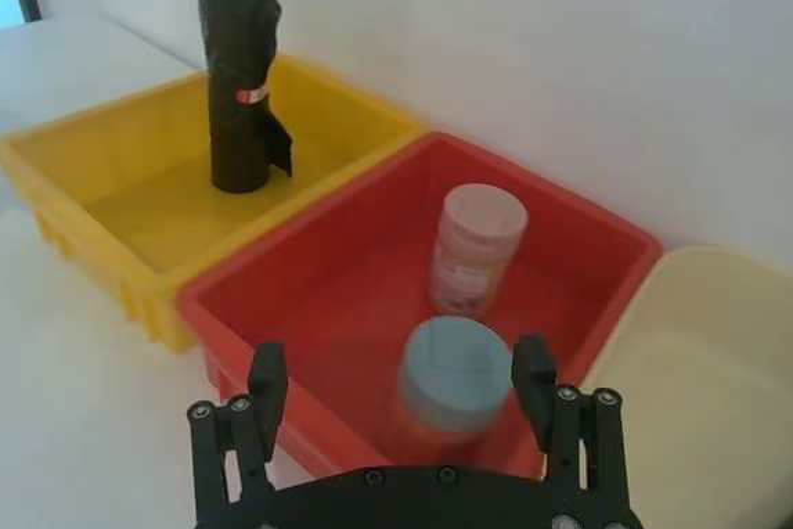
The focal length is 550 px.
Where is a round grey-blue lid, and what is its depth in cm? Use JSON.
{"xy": [456, 364], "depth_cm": 23.6}
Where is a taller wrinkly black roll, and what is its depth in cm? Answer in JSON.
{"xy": [251, 141], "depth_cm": 40.3}
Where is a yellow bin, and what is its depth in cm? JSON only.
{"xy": [112, 176], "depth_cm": 41.3}
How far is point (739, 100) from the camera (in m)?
0.302
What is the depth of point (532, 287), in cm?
39.0
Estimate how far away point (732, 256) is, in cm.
33.2
